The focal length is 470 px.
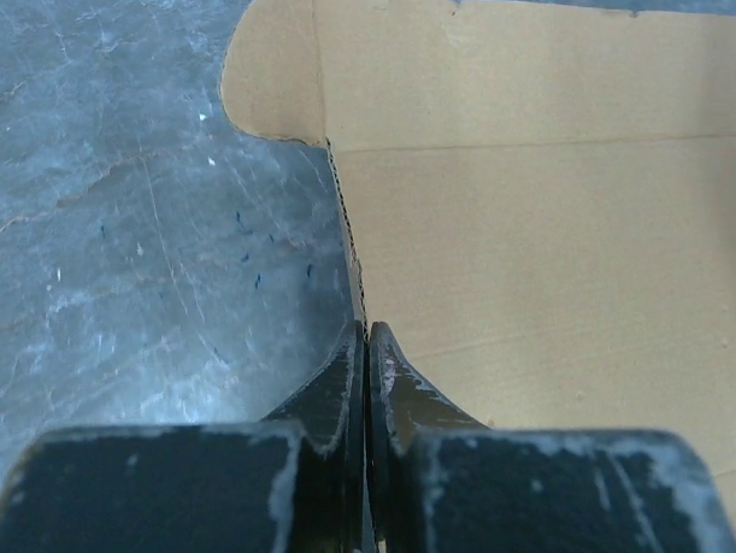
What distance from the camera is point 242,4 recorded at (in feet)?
0.829

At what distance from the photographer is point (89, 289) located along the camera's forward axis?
9.15 inches

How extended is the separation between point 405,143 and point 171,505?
246mm

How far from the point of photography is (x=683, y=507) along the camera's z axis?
3.1cm

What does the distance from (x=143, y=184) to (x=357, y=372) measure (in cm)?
18.9

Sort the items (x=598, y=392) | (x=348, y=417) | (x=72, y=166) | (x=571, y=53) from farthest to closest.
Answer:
(x=571, y=53) → (x=598, y=392) → (x=72, y=166) → (x=348, y=417)

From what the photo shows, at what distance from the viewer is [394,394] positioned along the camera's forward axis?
90 mm

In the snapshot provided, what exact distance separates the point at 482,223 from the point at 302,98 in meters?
0.120

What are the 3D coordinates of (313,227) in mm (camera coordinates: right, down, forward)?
(-29, -27, 254)

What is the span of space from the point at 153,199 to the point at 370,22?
0.505ft

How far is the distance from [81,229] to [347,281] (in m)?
0.136

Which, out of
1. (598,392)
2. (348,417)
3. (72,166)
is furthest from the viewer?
(598,392)

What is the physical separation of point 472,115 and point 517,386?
0.500 feet

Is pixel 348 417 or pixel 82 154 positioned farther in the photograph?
pixel 82 154

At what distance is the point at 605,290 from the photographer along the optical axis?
10.54 inches

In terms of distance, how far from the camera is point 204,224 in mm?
244

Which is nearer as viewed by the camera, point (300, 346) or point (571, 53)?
point (300, 346)

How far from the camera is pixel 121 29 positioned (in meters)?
0.241

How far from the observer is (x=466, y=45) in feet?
0.892

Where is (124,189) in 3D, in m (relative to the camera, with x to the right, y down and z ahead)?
(-0.123, -0.044, 0.237)

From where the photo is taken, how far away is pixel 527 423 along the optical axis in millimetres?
247

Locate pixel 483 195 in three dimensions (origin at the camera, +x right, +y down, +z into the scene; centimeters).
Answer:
(6.5, -4.5, 26.1)

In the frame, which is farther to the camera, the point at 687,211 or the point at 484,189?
the point at 687,211
